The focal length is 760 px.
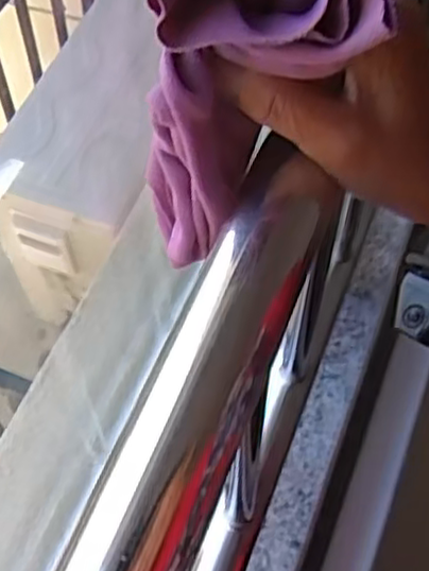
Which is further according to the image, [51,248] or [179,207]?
[51,248]

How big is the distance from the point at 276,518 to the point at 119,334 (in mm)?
250

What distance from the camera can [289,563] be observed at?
0.680 metres

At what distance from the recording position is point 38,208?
4.211 feet

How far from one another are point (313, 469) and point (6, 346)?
1.139m

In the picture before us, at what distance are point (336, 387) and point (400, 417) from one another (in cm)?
11.3

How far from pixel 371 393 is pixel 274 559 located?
225 mm

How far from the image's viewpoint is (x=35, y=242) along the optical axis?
131.4 centimetres

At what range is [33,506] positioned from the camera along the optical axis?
74.0cm

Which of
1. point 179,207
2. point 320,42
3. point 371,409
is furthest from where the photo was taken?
point 371,409

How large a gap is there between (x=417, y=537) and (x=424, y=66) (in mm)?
1077

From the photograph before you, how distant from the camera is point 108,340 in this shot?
2.684 feet

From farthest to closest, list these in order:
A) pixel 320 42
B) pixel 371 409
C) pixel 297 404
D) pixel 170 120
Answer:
pixel 371 409 > pixel 297 404 > pixel 170 120 > pixel 320 42

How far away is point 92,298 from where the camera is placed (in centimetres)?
85.7

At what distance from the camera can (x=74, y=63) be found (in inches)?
60.74

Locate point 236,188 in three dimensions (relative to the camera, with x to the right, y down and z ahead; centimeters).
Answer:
(0.9, -3.9, 30.6)

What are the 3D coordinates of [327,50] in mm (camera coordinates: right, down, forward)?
(34, -72, 232)

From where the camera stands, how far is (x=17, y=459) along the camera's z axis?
778 millimetres

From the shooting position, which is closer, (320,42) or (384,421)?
(320,42)

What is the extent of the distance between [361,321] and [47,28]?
127.4cm

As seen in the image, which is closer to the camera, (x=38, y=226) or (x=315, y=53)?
(x=315, y=53)

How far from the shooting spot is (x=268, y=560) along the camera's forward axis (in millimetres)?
683

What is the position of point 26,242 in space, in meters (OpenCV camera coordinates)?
(-0.334, -0.077, 1.325)
